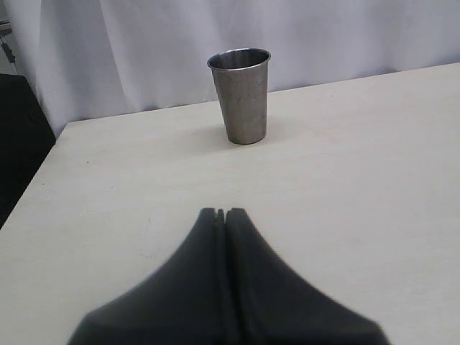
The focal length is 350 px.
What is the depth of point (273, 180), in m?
0.449
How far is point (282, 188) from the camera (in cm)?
43.1
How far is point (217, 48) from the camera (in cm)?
62.4
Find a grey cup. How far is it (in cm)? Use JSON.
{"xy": [240, 70], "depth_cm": 45.7}
